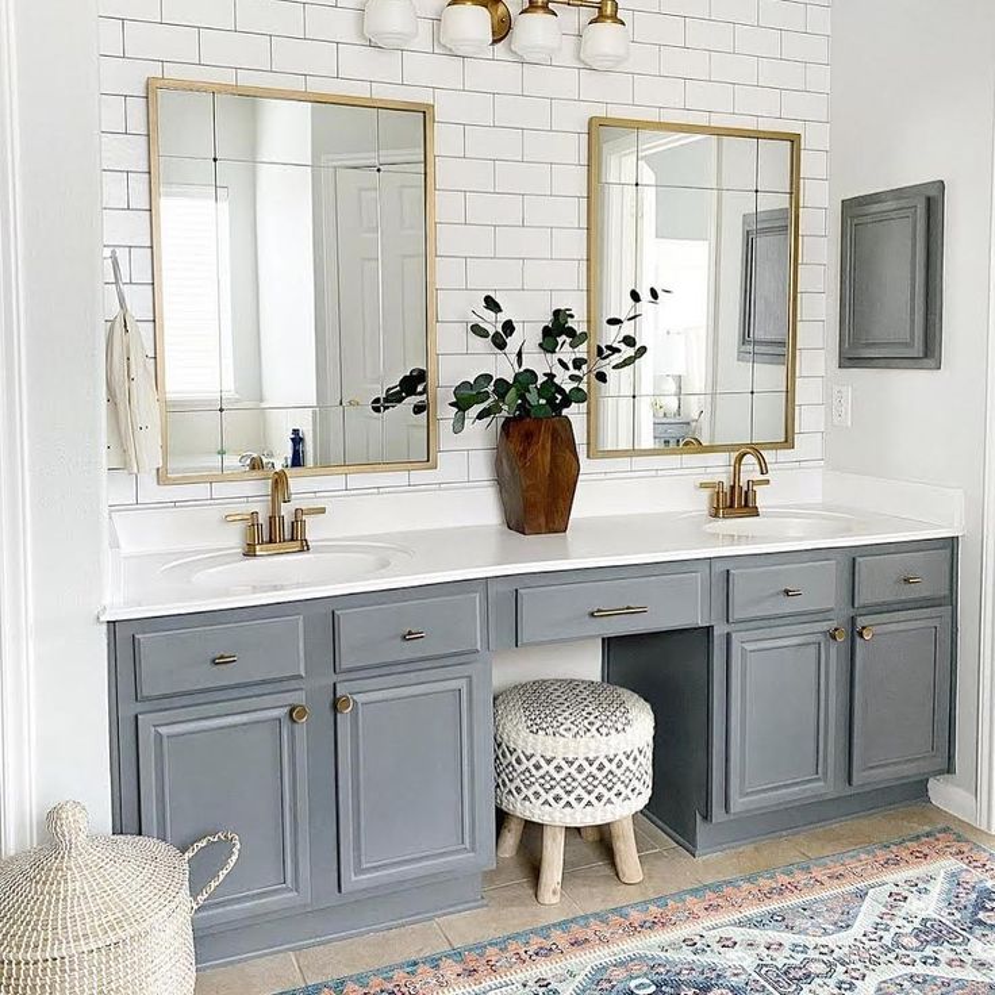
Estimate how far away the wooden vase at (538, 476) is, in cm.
320.5
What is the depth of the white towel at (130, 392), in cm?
272.3
